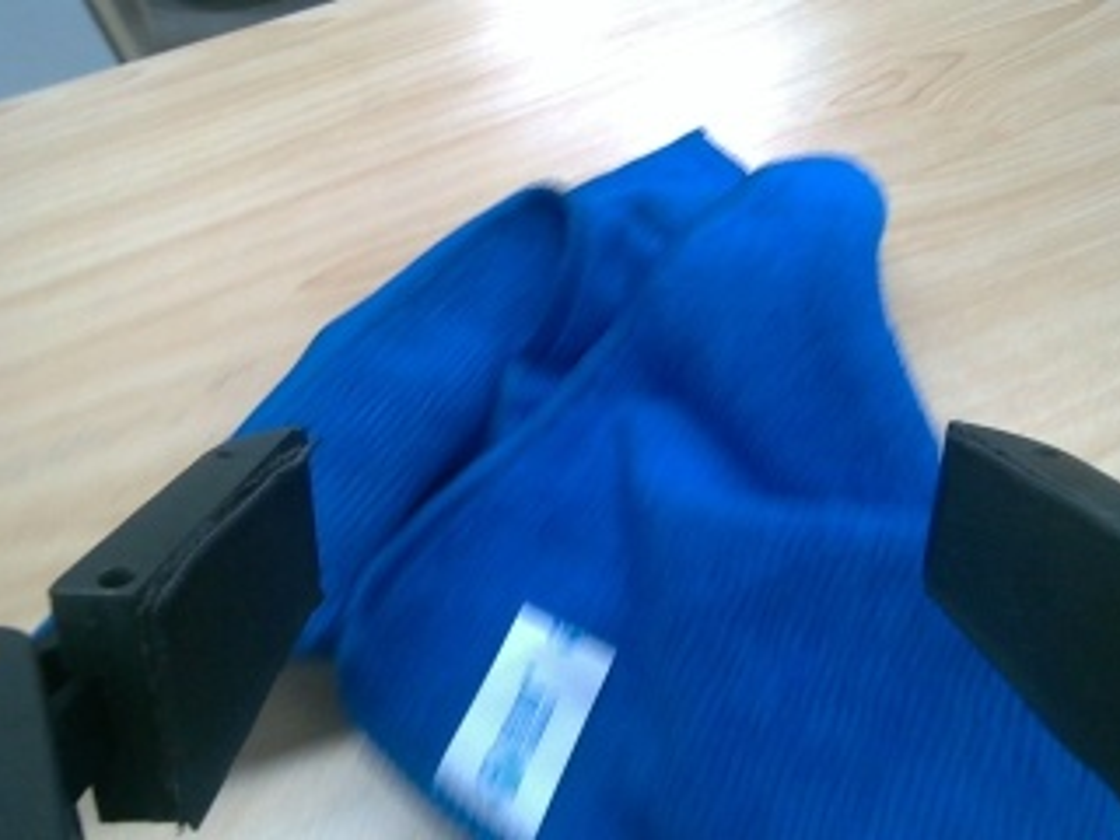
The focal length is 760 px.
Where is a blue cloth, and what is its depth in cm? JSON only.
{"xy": [607, 411], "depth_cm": 17.8}
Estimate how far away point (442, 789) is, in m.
0.144
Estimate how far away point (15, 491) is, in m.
0.198
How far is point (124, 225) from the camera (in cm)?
26.2
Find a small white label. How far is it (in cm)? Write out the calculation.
Position in the image: (505, 761)
Endpoints: (477, 700), (570, 747)
Apparent span = √((570 - 477)² + (747 - 700)²) = 104 px
Actual span ≈ 2.0 cm
Depth = focal length × actual span / apparent span = 760 × 2.0 / 104 = 14.6 cm
